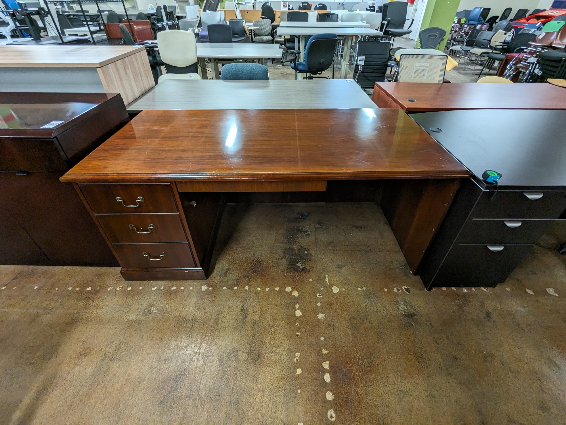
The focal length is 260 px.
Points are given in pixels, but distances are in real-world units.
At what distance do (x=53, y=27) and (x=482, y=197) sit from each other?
5.19m

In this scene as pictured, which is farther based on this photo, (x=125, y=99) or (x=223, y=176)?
(x=125, y=99)

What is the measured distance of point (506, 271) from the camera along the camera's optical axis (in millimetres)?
1359

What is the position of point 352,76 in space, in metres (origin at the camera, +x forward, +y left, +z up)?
(4.99, -1.35, 2.63)

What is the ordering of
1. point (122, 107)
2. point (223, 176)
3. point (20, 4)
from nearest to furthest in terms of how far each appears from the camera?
point (223, 176) < point (122, 107) < point (20, 4)

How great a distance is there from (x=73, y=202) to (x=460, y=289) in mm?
2094

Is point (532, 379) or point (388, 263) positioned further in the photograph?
point (388, 263)

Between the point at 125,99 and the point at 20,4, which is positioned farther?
the point at 20,4

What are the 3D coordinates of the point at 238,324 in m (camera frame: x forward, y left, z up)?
(1.30, 0.23, -0.56)

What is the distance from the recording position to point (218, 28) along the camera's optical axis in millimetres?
4312

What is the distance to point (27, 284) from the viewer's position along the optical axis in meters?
1.48

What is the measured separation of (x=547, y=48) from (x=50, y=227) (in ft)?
18.7

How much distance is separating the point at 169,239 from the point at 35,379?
0.78 metres

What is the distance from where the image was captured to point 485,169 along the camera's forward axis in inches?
41.7

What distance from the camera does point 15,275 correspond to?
153 centimetres

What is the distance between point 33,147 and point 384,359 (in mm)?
1773

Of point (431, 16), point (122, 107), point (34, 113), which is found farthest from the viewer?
point (431, 16)

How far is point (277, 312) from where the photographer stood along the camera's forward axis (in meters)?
1.36

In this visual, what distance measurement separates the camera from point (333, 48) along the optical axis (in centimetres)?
360

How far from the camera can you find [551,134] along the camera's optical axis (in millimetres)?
1312

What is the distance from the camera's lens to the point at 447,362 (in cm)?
115

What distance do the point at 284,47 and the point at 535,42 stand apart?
4.19 m

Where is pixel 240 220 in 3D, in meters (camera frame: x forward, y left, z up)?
(1.96, 0.32, -0.06)
